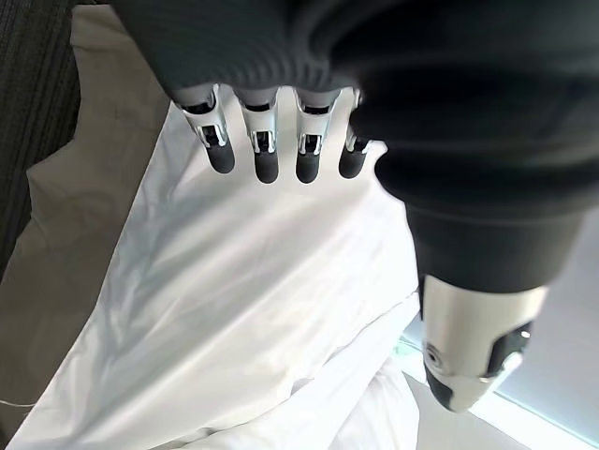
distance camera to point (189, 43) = 6.8 cm
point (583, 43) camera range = 4.3 cm
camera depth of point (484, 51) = 4.8 cm
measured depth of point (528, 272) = 6.9 cm
